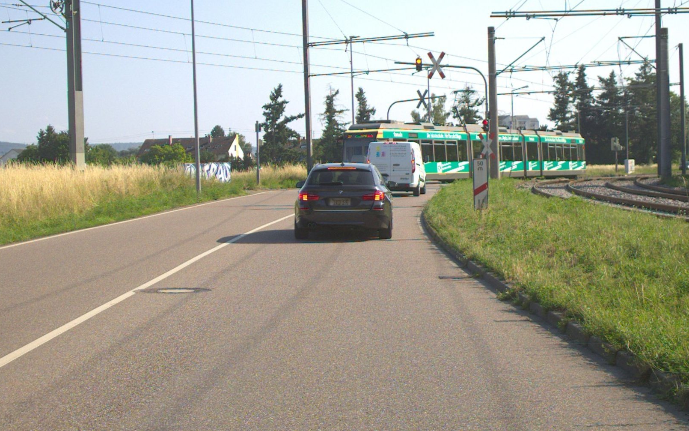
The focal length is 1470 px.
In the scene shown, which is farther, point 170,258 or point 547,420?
point 170,258

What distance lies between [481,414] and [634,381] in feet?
5.70

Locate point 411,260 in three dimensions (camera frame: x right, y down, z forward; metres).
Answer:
(0.99, 0.65, 21.62)

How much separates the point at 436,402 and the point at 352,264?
38.3 feet

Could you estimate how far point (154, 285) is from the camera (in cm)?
1772

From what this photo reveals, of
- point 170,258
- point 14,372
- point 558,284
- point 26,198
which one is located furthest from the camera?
point 26,198

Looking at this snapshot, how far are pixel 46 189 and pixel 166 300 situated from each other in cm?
2286

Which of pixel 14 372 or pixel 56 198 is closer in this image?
pixel 14 372

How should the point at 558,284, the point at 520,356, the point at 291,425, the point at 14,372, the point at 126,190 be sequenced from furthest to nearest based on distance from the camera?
1. the point at 126,190
2. the point at 558,284
3. the point at 520,356
4. the point at 14,372
5. the point at 291,425

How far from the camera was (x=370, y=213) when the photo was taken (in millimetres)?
27344

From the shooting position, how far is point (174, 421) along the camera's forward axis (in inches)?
340

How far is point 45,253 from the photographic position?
2377 centimetres

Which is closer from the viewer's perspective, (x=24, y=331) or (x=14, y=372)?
(x=14, y=372)

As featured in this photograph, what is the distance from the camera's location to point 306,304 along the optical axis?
15.2 metres

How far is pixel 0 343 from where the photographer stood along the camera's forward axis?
39.9 feet

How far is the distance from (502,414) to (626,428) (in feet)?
2.65

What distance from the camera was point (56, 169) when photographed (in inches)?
1540

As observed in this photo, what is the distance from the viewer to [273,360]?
11.1 m

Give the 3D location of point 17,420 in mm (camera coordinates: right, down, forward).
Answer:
(-1935, 1202, 8649)

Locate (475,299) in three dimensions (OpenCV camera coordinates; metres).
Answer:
(1.40, 0.89, 15.70)

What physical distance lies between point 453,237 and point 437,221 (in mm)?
6819

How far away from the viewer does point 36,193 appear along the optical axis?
35908mm

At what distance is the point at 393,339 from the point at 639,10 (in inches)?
1471
